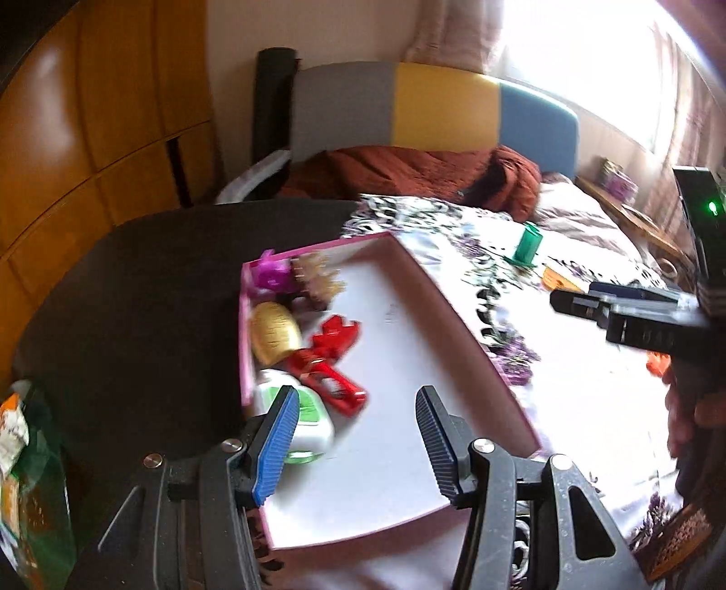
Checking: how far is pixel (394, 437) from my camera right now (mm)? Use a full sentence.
The distance between the lens and pixel (394, 437) is 195 millimetres.
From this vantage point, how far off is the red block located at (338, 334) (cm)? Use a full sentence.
The distance between the lens and the red block located at (338, 334) is 24.7 centimetres.
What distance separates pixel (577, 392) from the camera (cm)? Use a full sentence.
The range from the camera to pixel (577, 392) is 21.2 centimetres.
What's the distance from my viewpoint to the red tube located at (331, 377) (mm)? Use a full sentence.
The camera sees the red tube located at (331, 377) at a depth of 210 millimetres.
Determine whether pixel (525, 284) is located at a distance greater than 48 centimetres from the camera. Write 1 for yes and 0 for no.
0
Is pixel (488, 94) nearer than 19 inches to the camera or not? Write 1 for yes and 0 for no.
0
